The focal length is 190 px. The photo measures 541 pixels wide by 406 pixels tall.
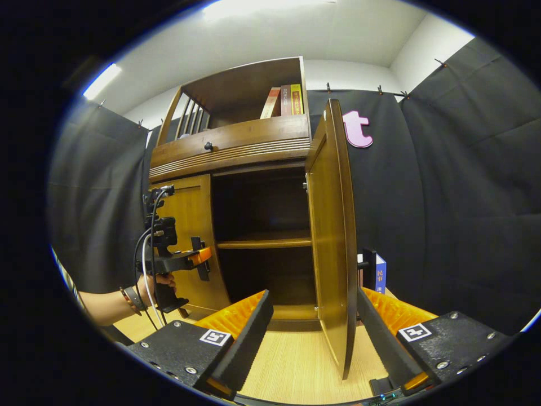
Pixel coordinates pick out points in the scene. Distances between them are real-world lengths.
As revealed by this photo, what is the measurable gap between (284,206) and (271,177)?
282 millimetres

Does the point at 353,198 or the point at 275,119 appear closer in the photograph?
the point at 353,198

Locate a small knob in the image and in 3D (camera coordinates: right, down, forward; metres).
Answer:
[208,145], at (-0.197, -0.195, 0.506)

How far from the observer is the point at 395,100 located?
33.74 inches

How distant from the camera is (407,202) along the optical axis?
81.3 centimetres

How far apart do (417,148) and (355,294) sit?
1.206 meters

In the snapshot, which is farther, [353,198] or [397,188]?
[397,188]

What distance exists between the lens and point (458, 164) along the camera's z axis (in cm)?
53.0

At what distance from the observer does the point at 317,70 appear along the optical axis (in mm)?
1068

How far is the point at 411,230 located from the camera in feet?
2.597

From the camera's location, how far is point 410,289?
29.39 inches

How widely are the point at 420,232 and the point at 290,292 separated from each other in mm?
835

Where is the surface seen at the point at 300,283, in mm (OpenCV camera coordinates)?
(126, 439, 774)

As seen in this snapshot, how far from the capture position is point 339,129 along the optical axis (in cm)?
14.5

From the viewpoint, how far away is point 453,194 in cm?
58.4

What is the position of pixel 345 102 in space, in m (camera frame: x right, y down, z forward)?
(0.454, -0.767, 0.951)

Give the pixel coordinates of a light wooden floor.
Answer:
[295, 361]

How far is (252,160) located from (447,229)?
1076 millimetres

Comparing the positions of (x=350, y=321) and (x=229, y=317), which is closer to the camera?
(x=229, y=317)
